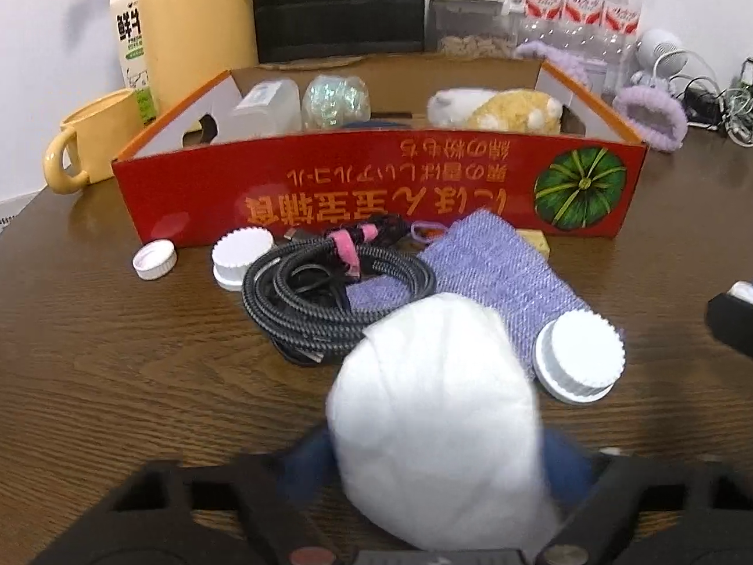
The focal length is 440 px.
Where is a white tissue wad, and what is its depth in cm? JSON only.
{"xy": [431, 407], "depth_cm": 12.7}
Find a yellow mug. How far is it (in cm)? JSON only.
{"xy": [96, 131], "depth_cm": 29.9}
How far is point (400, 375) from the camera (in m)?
0.13
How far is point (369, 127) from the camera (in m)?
0.33
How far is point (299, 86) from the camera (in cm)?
37.3
